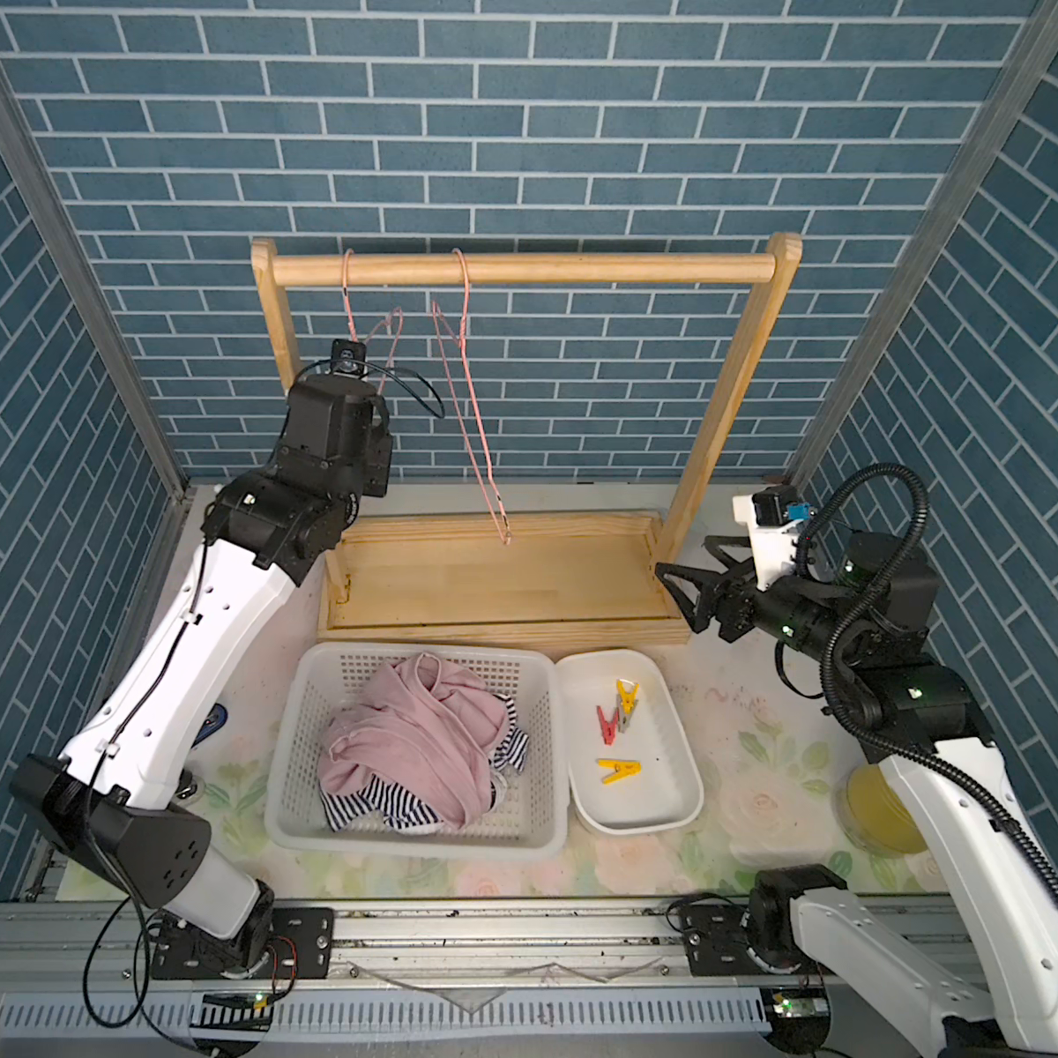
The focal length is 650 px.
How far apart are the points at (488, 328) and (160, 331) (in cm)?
51.8
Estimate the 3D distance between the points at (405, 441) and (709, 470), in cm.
56.7
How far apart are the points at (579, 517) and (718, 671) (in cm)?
32.9
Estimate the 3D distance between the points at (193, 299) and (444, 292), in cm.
38.1
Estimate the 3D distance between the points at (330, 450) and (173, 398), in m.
0.758
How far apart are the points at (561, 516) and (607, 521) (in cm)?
8.1
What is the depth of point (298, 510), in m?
0.477
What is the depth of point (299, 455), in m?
0.513
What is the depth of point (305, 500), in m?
0.487
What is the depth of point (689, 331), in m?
1.030
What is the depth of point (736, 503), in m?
0.603
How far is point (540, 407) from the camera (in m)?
1.140
